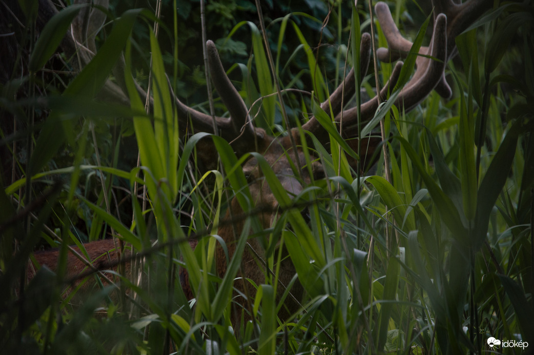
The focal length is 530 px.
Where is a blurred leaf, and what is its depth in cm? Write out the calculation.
Position in the image: (81, 90)
Opposite edges: (28, 173), (136, 10)
Span in pixels = √((136 - 28)² + (173 - 10)²) = 196 px
Physical span ≈ 30.0 cm
Depth = focal length × physical span / span in pixels = 530 × 30.0 / 196 = 81.1 cm
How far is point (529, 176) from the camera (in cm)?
108.1
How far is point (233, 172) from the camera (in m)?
1.010
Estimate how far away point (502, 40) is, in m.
0.898
